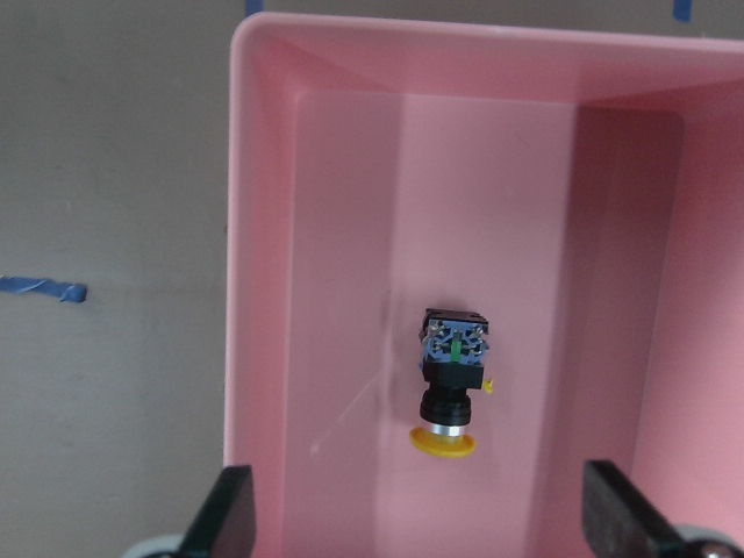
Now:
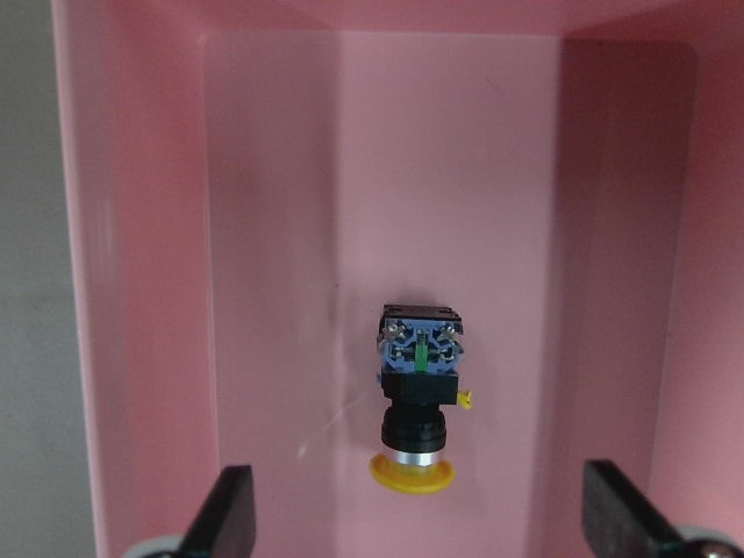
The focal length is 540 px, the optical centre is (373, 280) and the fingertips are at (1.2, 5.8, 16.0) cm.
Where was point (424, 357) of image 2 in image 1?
[458, 351]
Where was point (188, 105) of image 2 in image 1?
[285, 147]
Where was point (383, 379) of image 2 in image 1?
[424, 367]
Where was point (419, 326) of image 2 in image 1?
[455, 326]
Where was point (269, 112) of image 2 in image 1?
[345, 154]
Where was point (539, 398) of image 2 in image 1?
[547, 388]
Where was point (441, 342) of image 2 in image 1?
[471, 339]
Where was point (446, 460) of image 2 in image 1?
[470, 435]
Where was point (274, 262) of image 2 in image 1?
[341, 271]
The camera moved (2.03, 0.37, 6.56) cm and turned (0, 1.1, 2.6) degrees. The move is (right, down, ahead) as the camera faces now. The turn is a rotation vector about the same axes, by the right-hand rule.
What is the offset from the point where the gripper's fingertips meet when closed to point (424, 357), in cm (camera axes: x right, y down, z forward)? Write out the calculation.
Match in image 1: (458, 351)
Lens distortion: small
Corrected for the turn = (458, 351) rotated by (0, -1.1, -2.6) degrees = (451, 347)
Disparity in x = 451 - 424 = 27 px
Pixels from centre = 451 - 373 = 78 px
Depth = (focal length · move right - pixels from centre · move ahead) / disparity = (540 · 2.03 - 78 · 6.56) / 27 = (1096.2 - 511.68) / 27 = 584.52 / 27 = 21.6 cm
Right of the camera = (x - centre x) · depth / focal length = (424 - 373) · 21.6 / 540 = 2.0 cm
Down from the camera = (y - centre y) · depth / focal length = (357 - 280) · 21.6 / 540 = 3.1 cm
Offset = (right, down, depth) - fingertips = (2.0, 3.1, 21.6) - (1.2, 5.8, 16.0) = (0.8, -2.7, 5.6) cm
Would the fingertips close on that exact spot? no
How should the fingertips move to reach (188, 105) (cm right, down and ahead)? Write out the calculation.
Match in image 1: (285, 147)
Lens distortion: small
Corrected for the turn = (285, 147) rotated by (0, -1.1, -2.6) degrees = (268, 151)
Disparity in x = 268 - 188 = 80 px
Pixels from centre = 268 - 373 = -105 px
Depth = (focal length · move right - pixels from centre · move ahead) / disparity = (540 · 2.03 - (-105) · 6.56) / 80 = (1096.2 - (-688.8)) / 80 = 1785 / 80 = 22.3 cm
Right of the camera = (x - centre x) · depth / focal length = (188 - 373) · 22.3 / 540 = -7.6 cm
Down from the camera = (y - centre y) · depth / focal length = (105 - 280) · 22.3 / 540 = -7.2 cm
Offset = (right, down, depth) - fingertips = (-7.6, -7.2, 22.3) - (1.2, 5.8, 16.0) = (-8.8, -13.0, 6.3) cm
Would the fingertips close on that exact spot? no
